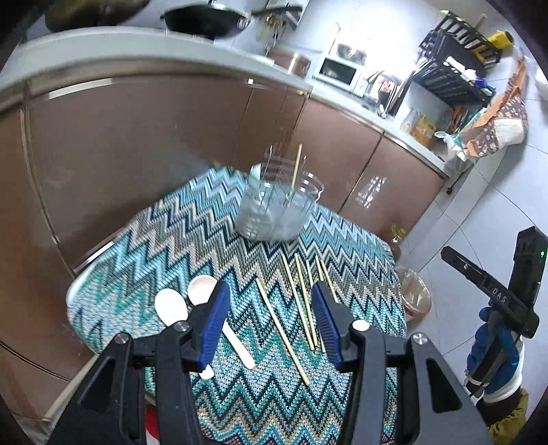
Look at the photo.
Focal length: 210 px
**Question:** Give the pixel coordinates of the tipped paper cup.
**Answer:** The camera can't see the tipped paper cup from here.

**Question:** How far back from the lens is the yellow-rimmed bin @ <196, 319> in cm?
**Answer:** This image doesn't seem to have a yellow-rimmed bin in it.

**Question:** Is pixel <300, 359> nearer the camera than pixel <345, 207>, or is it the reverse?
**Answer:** Pixel <300, 359> is closer to the camera.

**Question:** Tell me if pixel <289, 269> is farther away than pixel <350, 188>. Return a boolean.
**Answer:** False

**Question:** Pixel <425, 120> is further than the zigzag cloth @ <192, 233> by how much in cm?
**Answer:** Pixel <425, 120> is 69.0 cm farther back.

